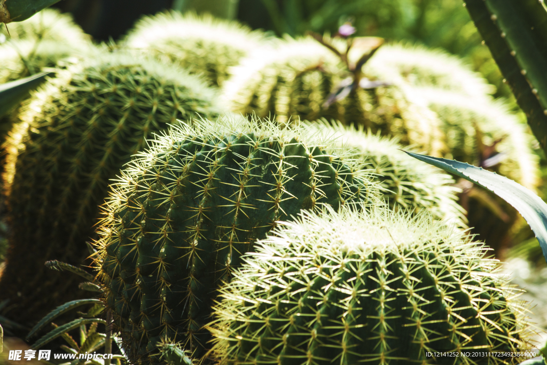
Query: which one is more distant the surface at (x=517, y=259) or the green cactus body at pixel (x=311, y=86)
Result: surface at (x=517, y=259)
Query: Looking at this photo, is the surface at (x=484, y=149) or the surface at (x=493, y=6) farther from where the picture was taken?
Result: surface at (x=484, y=149)
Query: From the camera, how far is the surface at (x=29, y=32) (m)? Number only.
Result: 1.79
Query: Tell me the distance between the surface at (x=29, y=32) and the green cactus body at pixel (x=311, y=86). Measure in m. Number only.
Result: 0.89
